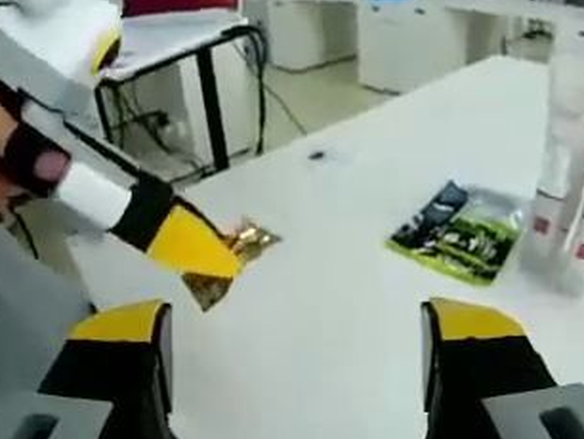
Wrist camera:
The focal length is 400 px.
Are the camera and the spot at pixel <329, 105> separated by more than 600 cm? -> nope
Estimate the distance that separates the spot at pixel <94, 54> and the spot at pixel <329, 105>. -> 284.6 cm
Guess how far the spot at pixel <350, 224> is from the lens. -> 43.7 cm
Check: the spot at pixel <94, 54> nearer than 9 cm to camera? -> nope
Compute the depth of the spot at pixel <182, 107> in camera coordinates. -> 197.1 cm
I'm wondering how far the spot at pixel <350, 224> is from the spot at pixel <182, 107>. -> 175.4 cm
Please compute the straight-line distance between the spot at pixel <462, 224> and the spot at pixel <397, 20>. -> 266.8 cm
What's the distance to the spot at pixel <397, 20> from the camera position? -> 258.5 cm
